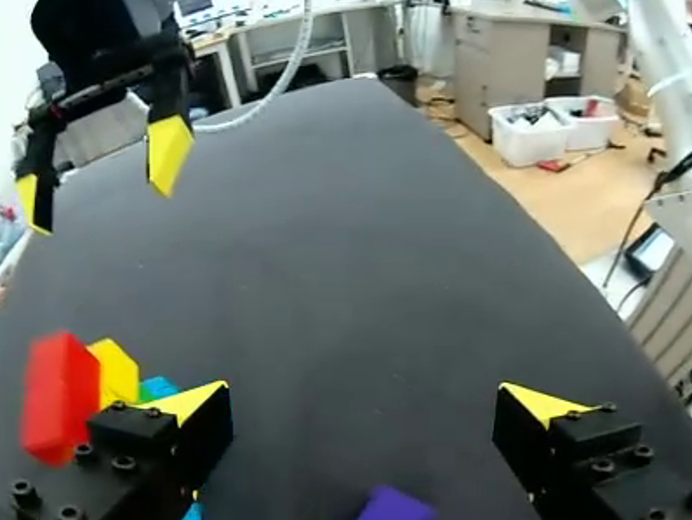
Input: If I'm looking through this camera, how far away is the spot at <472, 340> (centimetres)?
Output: Approximately 24.5 centimetres.
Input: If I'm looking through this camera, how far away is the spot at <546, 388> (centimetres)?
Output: Approximately 20.6 centimetres.
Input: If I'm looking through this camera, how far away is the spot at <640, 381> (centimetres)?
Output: Approximately 18.8 centimetres.
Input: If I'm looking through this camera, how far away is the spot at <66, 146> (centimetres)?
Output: Approximately 242.7 centimetres.
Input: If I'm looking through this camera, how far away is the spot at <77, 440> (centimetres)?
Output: Approximately 10.8 centimetres.
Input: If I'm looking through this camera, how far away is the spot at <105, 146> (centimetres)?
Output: Approximately 258.2 centimetres.
